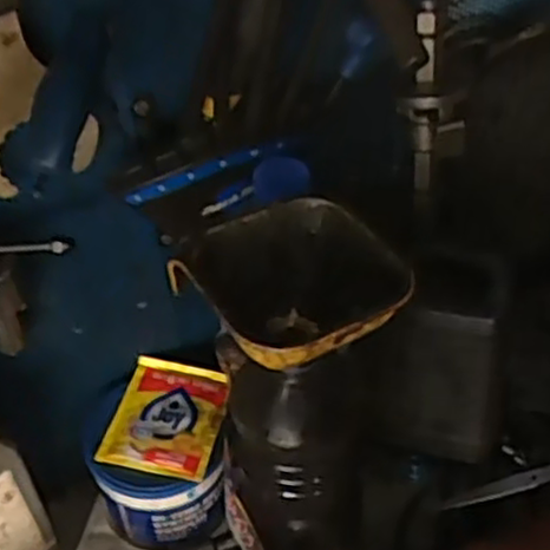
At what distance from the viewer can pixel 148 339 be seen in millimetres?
631

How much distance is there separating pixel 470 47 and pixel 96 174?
27.8 cm

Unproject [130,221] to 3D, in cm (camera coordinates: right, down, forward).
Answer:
(-9.5, -3.4, 54.6)

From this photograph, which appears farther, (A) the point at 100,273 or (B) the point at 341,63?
(A) the point at 100,273

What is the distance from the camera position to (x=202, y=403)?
0.614 m

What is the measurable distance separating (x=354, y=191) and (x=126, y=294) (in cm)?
18.1

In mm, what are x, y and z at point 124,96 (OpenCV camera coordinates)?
(-91, -106, 507)

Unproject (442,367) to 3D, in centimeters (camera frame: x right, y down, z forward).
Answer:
(12.2, 6.9, 60.3)

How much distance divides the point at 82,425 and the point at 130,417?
0.060m

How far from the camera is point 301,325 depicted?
1.422 feet

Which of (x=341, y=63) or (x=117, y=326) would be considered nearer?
(x=341, y=63)

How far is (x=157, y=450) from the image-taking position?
1.902 feet

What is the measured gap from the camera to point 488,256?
57.0 centimetres

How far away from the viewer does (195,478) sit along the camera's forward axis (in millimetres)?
567

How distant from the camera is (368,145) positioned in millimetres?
585

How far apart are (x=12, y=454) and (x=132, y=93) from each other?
24.6 cm

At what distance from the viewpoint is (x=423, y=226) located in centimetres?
63.9

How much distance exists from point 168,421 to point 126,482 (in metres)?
0.054

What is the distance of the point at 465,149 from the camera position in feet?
1.856

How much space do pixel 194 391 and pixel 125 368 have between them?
5.7 cm
